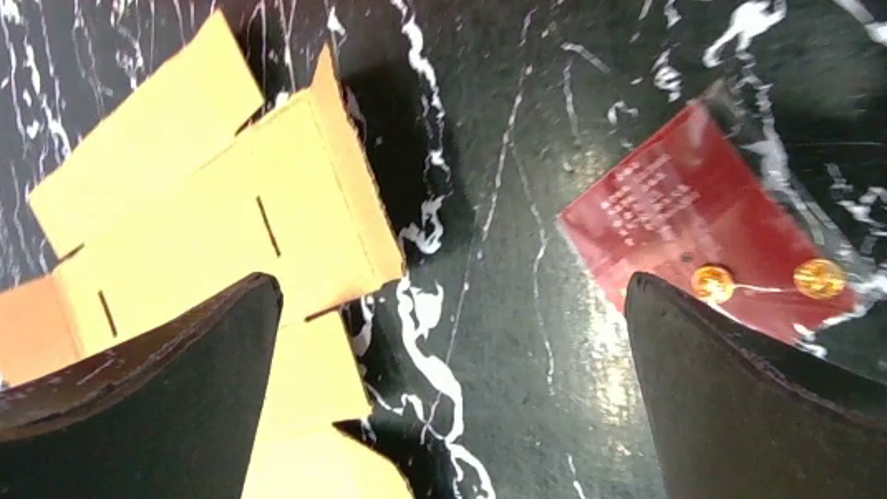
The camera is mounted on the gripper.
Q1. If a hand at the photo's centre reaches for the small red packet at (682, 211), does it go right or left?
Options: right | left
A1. right

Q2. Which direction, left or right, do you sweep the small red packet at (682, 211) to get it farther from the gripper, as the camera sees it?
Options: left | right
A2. right

